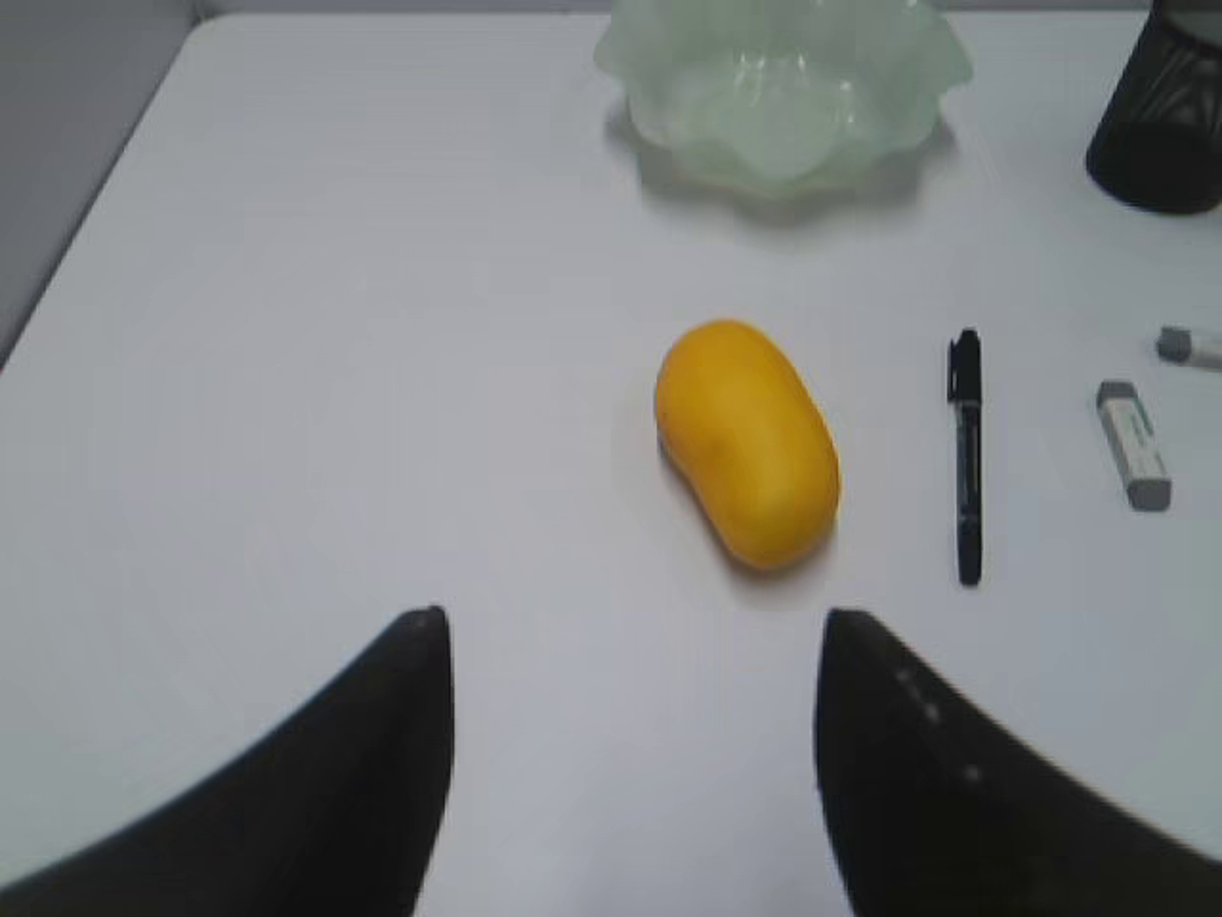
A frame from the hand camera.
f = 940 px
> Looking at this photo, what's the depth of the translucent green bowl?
It's 60.0 cm away.
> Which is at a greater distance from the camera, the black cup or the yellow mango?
The more distant is the black cup.
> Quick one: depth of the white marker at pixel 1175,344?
It's about 45.6 cm away.
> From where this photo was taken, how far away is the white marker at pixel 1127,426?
Estimated at 42.4 cm.
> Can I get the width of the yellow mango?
6.1 cm, roughly.
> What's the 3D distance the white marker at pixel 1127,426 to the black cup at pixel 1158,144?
My estimate is 18.0 cm.
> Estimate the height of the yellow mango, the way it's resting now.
It's 5.5 cm tall.
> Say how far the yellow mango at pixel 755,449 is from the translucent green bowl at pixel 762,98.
I get 32.3 cm.
